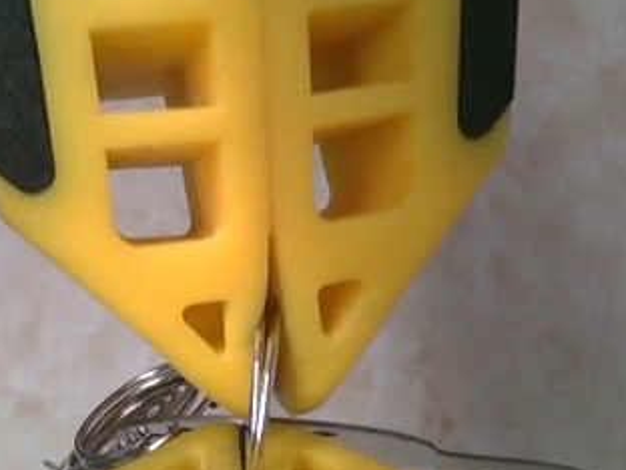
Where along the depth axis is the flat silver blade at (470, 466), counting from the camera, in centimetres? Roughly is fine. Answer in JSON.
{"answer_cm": 43}
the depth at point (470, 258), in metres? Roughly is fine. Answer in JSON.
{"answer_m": 0.48}
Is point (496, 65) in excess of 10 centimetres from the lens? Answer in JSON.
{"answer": false}
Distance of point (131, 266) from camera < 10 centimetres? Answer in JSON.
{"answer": true}
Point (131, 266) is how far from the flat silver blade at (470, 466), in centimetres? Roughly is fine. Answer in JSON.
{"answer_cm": 39}
